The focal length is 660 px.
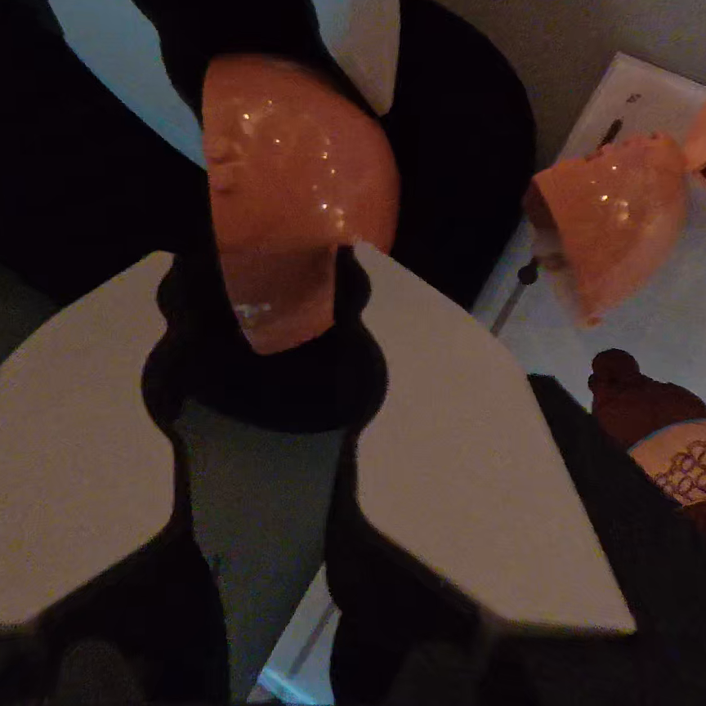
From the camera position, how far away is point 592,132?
18.1 cm

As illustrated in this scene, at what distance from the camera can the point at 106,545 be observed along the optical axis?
0.068 meters

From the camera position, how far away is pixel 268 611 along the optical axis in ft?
0.617

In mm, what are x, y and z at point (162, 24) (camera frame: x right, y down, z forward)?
(-46, -77, 144)

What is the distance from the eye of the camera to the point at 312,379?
0.179 meters

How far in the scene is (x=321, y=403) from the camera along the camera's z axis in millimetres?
179

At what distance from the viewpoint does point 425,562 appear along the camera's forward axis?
0.233ft

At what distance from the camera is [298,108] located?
0.144 m

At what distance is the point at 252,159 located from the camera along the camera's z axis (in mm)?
140

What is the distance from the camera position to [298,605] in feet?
0.614

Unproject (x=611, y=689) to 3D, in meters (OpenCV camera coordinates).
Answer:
(0.022, 0.029, 0.063)
